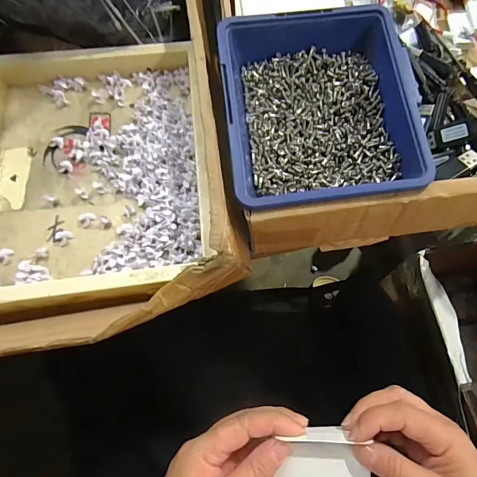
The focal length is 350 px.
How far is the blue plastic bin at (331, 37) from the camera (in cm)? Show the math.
Endpoints: (225, 116), (416, 92)
Physical span ≈ 13.4 cm
Span in pixels = √((416 − 225)² + (116 − 92)²) = 193 px
Distance = focal length × physical span / span in pixels = 350 × 13.4 / 193 = 24.3 cm
